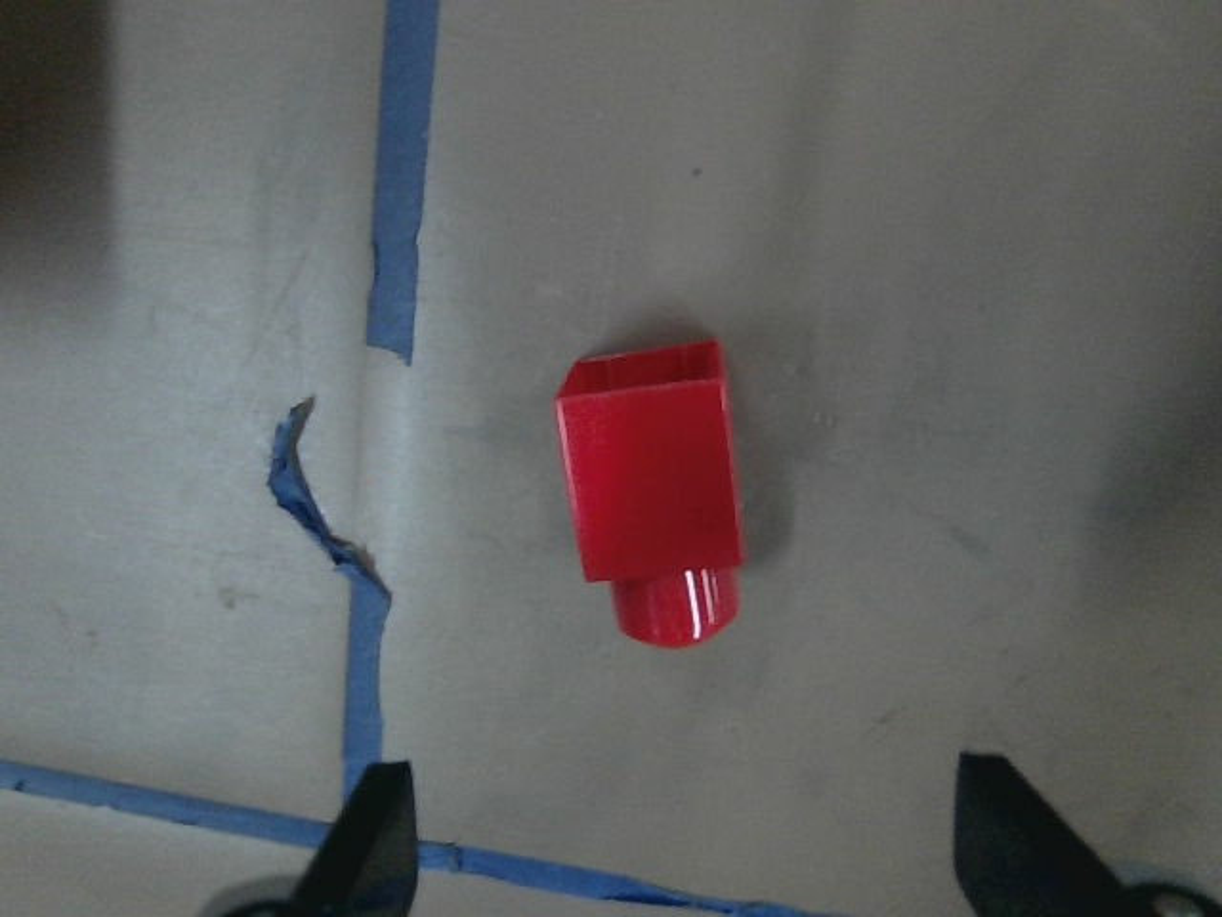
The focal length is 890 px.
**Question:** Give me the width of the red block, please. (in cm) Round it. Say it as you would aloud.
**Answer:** three centimetres

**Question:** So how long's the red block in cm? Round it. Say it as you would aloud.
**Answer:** six centimetres

